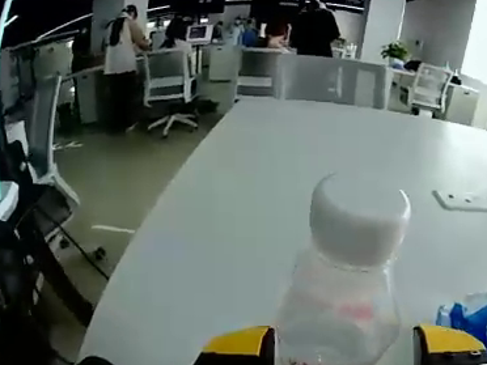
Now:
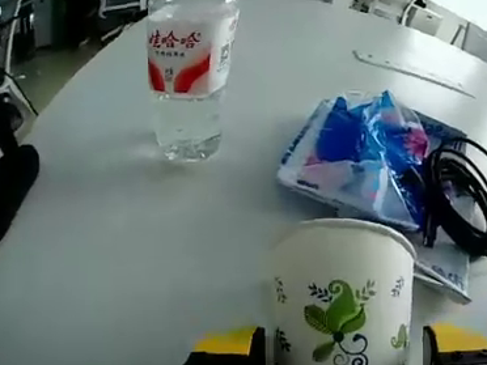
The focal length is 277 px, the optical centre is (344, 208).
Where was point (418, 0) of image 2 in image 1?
[453, 78]
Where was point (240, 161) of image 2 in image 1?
out of view
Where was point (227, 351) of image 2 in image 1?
on the gripper
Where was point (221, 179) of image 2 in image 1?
out of view
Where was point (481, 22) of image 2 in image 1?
out of view
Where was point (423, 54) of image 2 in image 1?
out of view
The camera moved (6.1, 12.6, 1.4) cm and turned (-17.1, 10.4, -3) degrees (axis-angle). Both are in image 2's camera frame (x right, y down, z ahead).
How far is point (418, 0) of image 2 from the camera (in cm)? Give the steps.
Match in image 1: (453, 78)
Lens distortion: too large to triangulate
Depth by eye: about 263.6 cm
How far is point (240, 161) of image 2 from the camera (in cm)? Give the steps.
Match in image 1: out of view, so can't triangulate
Depth by eye: about 20.0 cm
